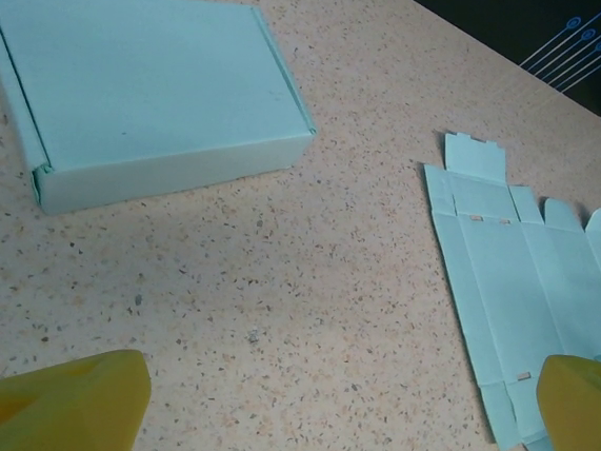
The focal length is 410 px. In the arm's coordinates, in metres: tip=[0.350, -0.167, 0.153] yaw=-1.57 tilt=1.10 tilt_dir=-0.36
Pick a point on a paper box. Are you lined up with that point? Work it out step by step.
Paper box: pixel (141, 95)
Spot straight below the gripper: (178, 413)
Error right in the image ≈ -0.057 m
Error up in the image ≈ 0.140 m
Image right, in the arm's axes = (cos(yaw), sin(yaw)) = (cos(-1.57), sin(-1.57)) = (0.001, -1.000)
Image up, in the arm's axes = (-sin(yaw), cos(yaw)) = (1.000, 0.001)
Move = error right · image right + error up · image up = -0.057 · (0.001, -1.000) + 0.140 · (1.000, 0.001) = (0.140, 0.057) m
Goal = tip + move = (0.350, -0.167) + (0.140, 0.057) = (0.490, -0.110) m
Length of the move = √(0.140² + 0.057²) = 0.151 m
Lined up (within 0.02 m)? 0.151 ≥ 0.02, so no
